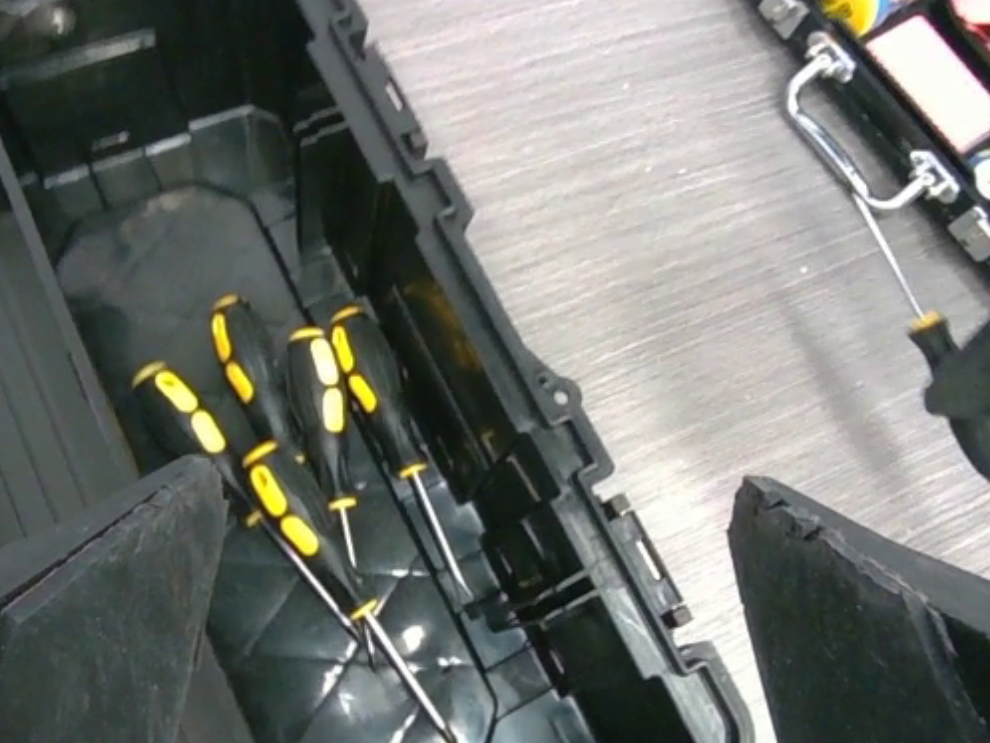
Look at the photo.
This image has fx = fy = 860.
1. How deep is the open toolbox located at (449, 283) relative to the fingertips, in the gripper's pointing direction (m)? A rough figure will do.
0.17 m
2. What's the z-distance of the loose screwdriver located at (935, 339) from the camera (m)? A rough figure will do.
0.40 m
